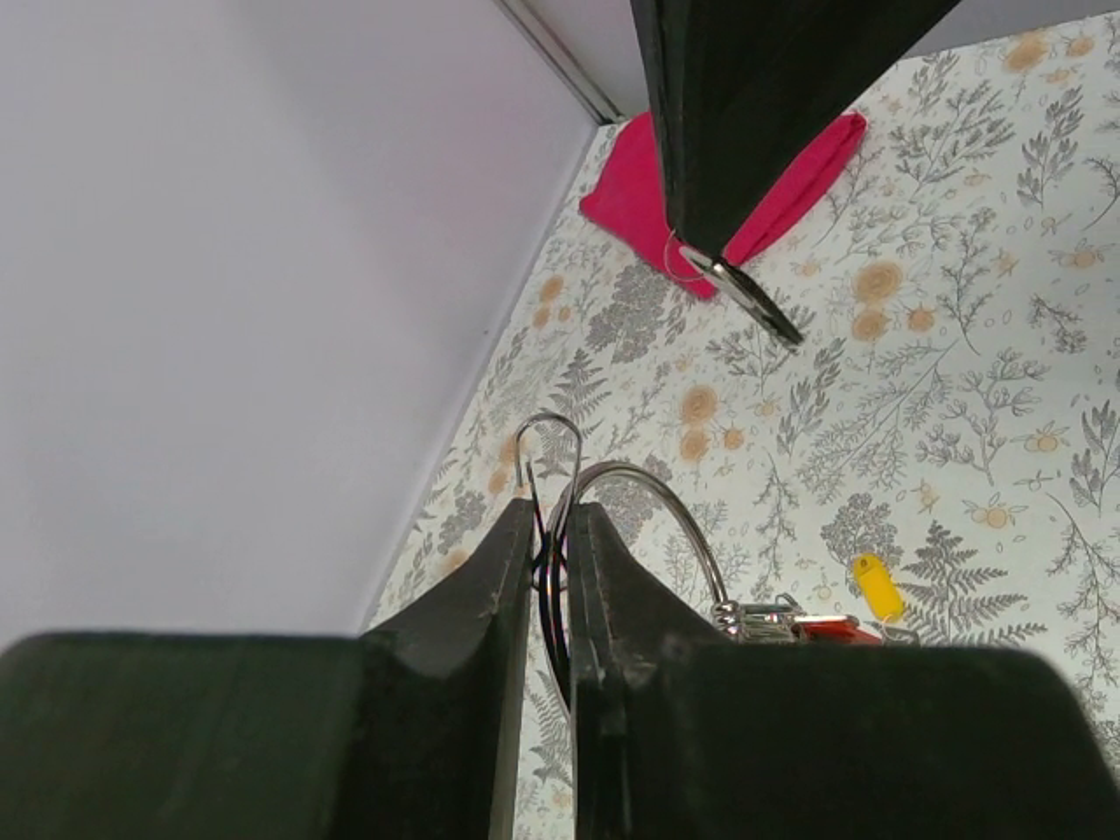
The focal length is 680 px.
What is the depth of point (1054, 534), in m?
0.413
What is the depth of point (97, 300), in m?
0.613
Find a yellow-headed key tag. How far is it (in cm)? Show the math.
Location: (872, 578)
Edge pixels: (860, 555), (895, 620)
Apparent size = sqrt((895 - 860)**2 + (620 - 555)**2) = 74 px
Physical size ~ 4.8 cm
Depth = focal length * physical size / apparent size = 680 * 4.8 / 74 = 44.1 cm
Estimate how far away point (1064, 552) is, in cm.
40.6
